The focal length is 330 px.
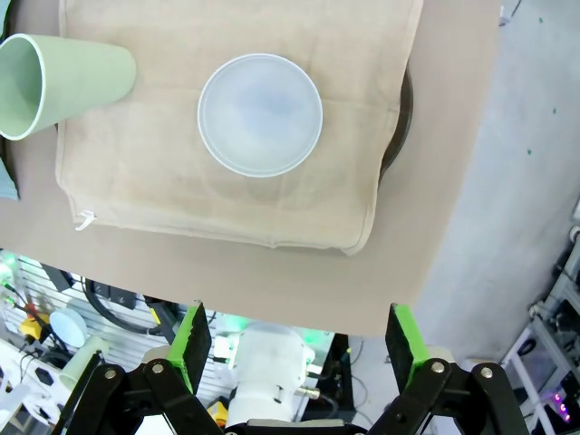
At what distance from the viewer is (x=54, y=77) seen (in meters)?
0.181

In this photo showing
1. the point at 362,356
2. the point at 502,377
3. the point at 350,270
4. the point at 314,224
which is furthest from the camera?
the point at 362,356

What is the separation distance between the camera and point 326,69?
307 mm

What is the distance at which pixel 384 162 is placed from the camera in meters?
0.322

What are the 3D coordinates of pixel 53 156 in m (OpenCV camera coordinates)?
(-0.336, -0.096, 0.372)

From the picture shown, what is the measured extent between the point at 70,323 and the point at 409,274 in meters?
0.764

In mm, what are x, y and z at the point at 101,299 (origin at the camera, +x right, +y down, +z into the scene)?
(-439, 174, 665)

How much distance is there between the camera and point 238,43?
301 millimetres

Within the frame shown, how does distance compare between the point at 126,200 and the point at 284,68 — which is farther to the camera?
the point at 126,200

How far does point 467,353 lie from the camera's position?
1673 millimetres

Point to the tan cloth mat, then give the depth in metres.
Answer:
(163,181), 0.364 metres

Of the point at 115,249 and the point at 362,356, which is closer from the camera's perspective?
the point at 115,249

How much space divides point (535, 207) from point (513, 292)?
494 millimetres

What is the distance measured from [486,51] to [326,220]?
0.270 m

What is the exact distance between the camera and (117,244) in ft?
1.393

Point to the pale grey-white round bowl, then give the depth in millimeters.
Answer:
(259, 114), 321 millimeters

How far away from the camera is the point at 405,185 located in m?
0.360

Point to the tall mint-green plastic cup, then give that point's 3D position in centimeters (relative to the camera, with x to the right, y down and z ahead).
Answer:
(64, 82), at (-17.5, -11.0, 19.5)

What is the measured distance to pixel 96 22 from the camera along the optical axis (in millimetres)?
287
